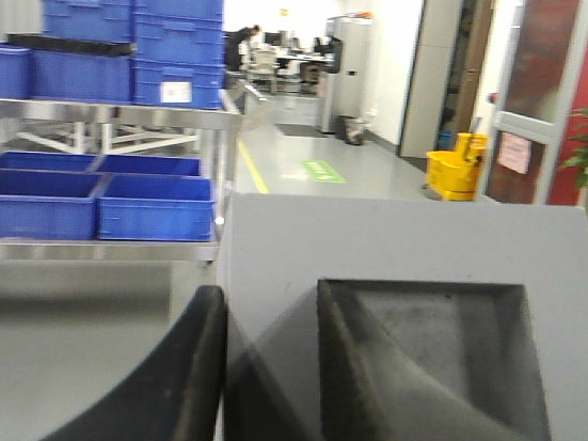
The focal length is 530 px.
> How far away does the spot at (462,347) sit from the point where this was shot (centimetres)?
13 cm
> Report the depth value at the spot at (144,56). In centimetres, please.
179 cm
> Check whether the distance from the camera to the spot at (35,185) exceeds 100 cm. True or false?
true
> The spot at (535,439) — depth (centimetres)?
13 cm
> From the spot at (462,347), how far is the spot at (144,56) (centimetres)?
185 cm
> Please tell me the depth of the spot at (576,106) as seen from the camera. In centimetres, please.
304 cm
> What depth would a depth sensor at the camera report for the spot at (386,208) (centimetres)?
14 cm
> What's the camera's distance to the spot at (60,213) (centimetres)?
184 cm
